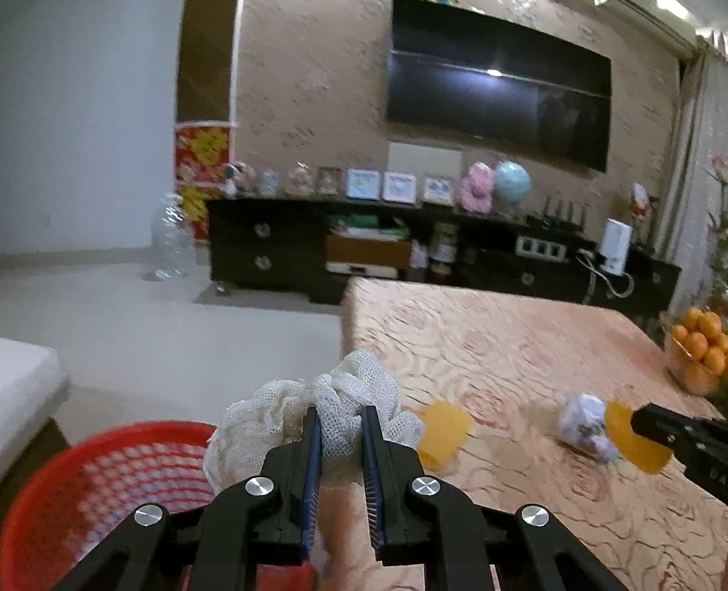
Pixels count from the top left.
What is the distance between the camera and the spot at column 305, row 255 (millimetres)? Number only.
1462
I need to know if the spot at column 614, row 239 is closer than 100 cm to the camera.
no
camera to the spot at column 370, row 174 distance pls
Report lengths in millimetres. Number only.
1422
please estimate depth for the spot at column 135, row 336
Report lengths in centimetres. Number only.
115.5
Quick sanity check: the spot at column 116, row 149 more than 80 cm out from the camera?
yes
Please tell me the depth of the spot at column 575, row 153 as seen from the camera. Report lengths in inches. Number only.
61.3
